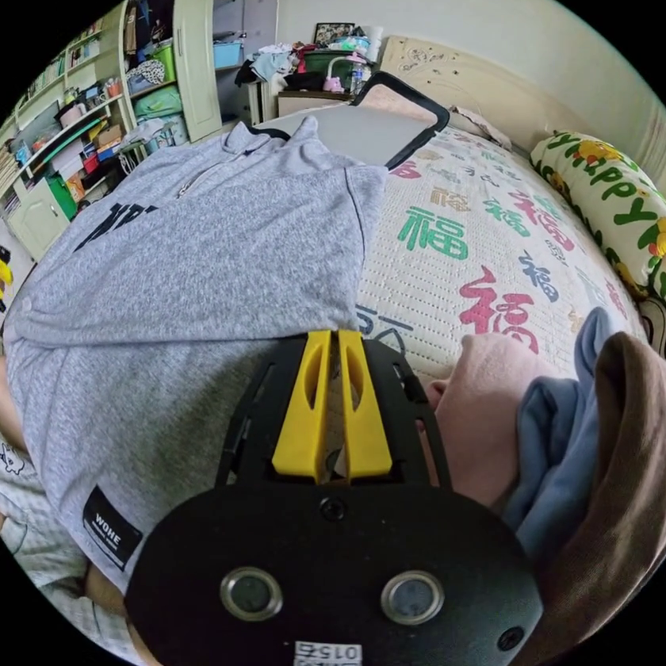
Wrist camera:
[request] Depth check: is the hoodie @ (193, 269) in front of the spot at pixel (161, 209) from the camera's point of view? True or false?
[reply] true
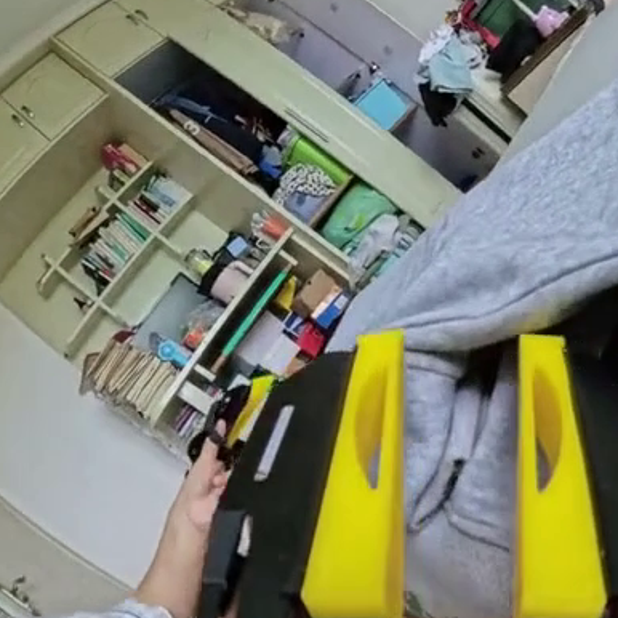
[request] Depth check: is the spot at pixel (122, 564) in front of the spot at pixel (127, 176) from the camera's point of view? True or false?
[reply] true
